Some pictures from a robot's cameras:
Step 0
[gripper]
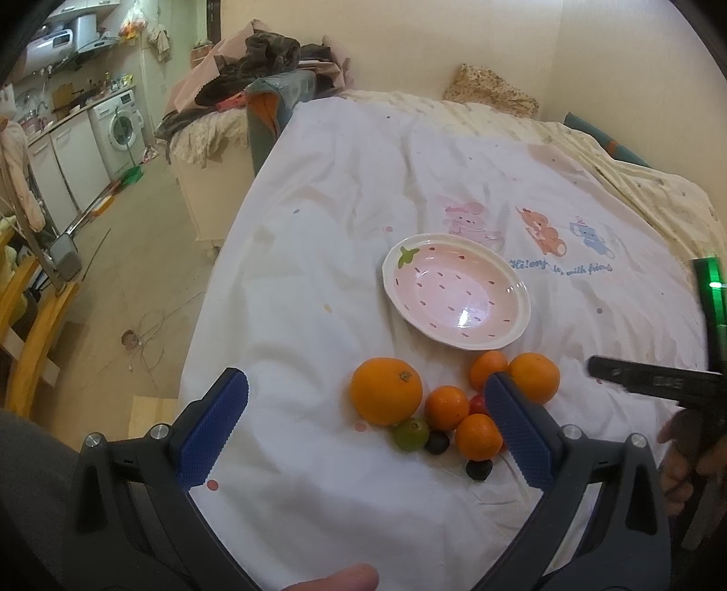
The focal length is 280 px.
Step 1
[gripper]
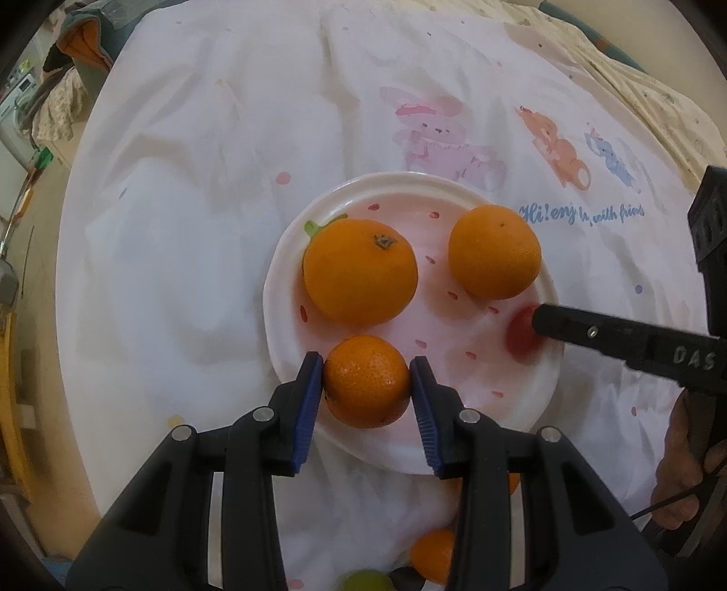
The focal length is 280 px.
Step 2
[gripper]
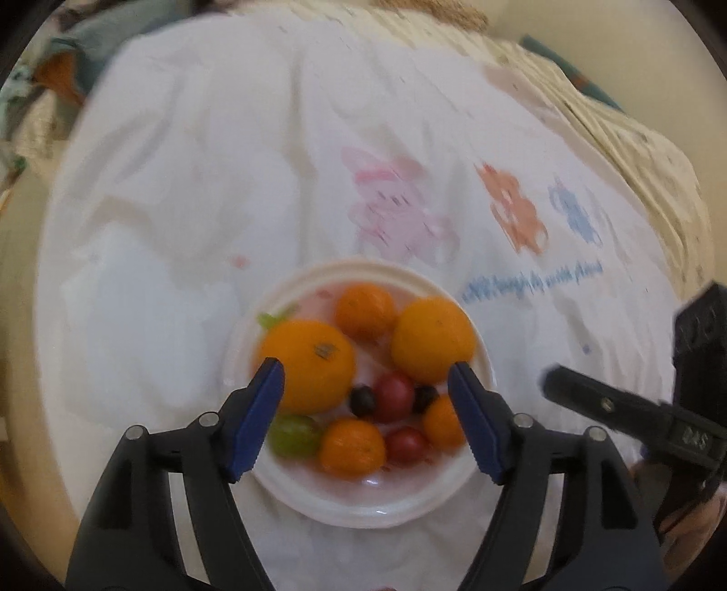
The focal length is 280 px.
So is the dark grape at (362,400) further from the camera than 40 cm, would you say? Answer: No
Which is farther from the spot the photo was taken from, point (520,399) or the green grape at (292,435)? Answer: Point (520,399)
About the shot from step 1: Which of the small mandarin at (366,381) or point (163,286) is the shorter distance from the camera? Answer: The small mandarin at (366,381)
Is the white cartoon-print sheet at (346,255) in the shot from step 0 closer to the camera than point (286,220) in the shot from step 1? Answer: No
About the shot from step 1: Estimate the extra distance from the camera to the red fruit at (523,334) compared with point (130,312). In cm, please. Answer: Roughly 4 cm
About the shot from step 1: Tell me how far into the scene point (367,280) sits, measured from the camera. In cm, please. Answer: Roughly 13 cm
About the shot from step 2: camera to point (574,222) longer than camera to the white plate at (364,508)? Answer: Yes
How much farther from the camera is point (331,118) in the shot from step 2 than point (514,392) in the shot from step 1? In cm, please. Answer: 13 cm
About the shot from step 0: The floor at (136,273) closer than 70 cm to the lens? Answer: No
